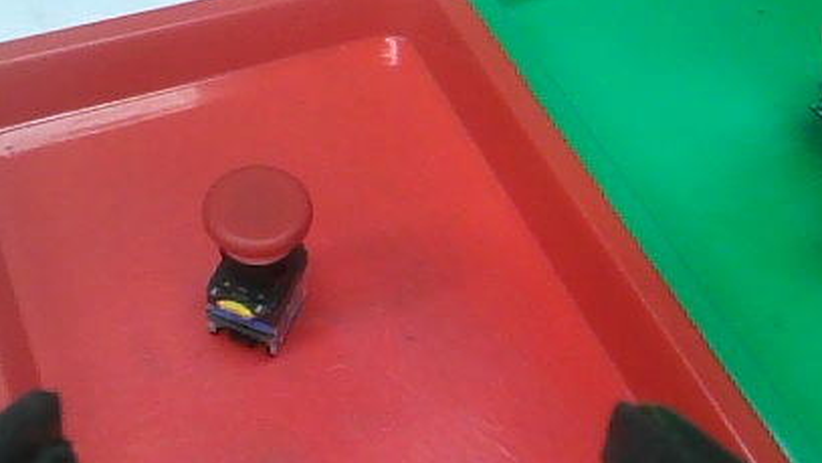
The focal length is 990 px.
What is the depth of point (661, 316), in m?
0.384
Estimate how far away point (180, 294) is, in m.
0.405
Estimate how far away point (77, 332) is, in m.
0.390
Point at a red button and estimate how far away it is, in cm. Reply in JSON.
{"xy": [257, 213], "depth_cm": 33.8}
